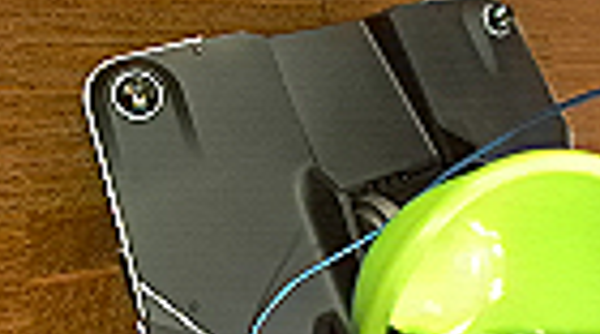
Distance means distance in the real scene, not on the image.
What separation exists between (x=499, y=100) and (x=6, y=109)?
77.4 centimetres

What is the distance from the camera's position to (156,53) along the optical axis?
0.445 meters

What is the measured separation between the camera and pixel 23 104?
627 mm

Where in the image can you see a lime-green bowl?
(529,246)

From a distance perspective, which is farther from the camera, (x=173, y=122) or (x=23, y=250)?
(x=23, y=250)

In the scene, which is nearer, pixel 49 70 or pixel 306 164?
pixel 306 164

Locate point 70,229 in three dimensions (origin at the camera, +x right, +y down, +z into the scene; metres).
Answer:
(-0.386, 0.105, 0.639)

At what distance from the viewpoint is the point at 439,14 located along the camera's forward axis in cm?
58.7

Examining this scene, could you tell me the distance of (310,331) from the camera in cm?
40.7

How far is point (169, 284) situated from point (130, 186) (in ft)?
0.361

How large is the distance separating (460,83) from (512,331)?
1.587 feet

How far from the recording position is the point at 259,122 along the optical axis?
0.458 metres

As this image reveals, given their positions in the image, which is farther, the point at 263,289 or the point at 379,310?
the point at 263,289

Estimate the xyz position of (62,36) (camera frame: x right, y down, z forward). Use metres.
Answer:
(-0.414, -0.228, 0.655)

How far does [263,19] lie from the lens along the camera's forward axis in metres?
0.747

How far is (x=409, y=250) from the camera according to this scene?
14.2 cm

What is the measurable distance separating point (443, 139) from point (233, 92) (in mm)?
288

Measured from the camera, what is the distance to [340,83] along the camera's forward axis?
548 millimetres
